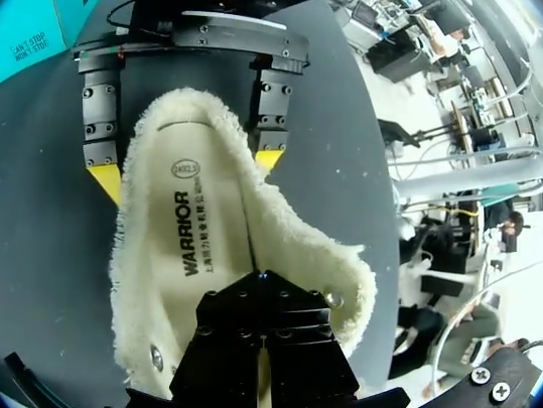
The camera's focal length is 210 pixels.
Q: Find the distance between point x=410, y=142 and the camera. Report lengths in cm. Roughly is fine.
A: 86 centimetres
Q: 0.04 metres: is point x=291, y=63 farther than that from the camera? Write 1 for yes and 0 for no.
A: 1
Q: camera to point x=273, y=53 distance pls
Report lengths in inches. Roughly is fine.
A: 4 inches
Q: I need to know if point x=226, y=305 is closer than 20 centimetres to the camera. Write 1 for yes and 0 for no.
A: 1
